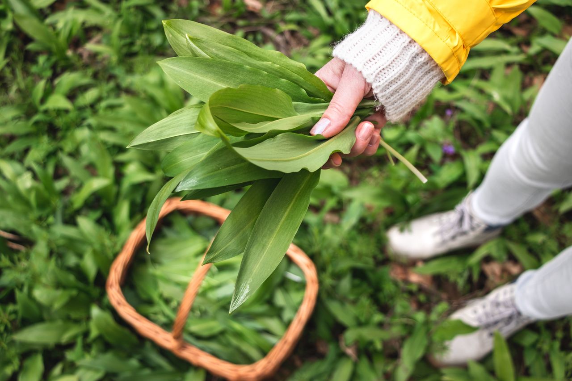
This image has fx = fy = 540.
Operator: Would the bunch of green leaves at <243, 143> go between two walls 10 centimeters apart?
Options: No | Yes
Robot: No
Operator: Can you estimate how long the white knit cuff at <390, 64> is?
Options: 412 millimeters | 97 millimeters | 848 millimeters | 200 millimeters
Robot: 97 millimeters
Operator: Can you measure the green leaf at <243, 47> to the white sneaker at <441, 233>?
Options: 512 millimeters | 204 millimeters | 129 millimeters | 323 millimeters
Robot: 512 millimeters
